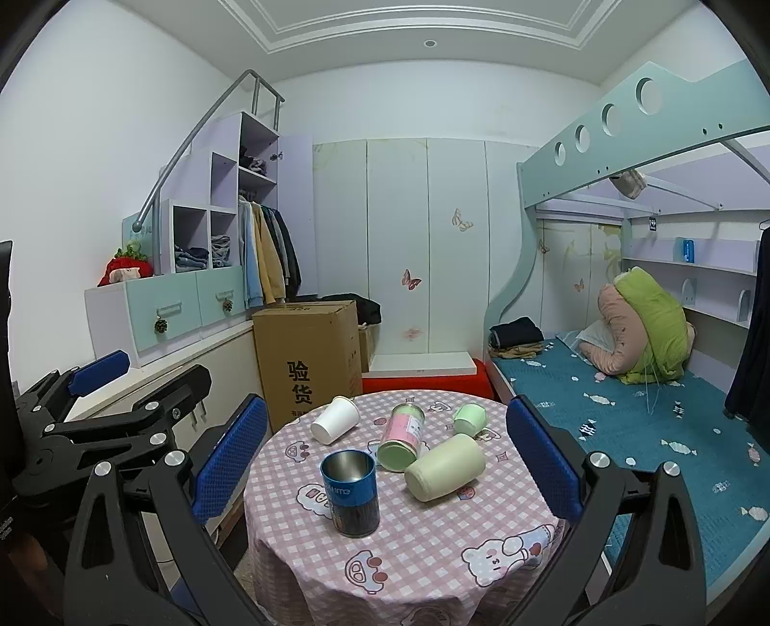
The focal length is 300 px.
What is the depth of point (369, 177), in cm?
179.6
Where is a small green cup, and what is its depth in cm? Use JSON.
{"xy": [471, 416], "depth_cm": 51.6}
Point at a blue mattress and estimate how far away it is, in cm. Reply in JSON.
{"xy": [565, 400], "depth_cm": 108.4}
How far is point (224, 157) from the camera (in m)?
1.190
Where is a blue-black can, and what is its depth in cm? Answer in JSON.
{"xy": [349, 472], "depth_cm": 32.2}
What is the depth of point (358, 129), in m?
1.749
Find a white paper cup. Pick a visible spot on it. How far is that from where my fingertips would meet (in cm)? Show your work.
Where the fingertips would meet: pixel (386, 395), depth ≈ 12.9 cm
White paper cup: pixel (340, 416), depth ≈ 55.0 cm
Ahead = object depth − fingertip depth = 55.0 − 12.9 = 42.1 cm
Right of the fingertips ≈ -8.4 cm
Down from the fingertips ≈ 16.2 cm
Straight-line distance = √(ahead² + right² + down²) = √(42.1² + (-8.4)² + 16.2²) = 45.9 cm
